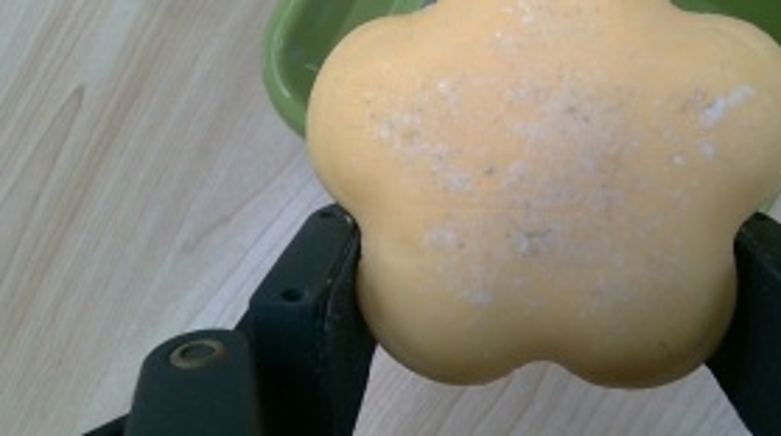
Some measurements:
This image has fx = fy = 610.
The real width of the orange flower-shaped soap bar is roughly 5.2cm.
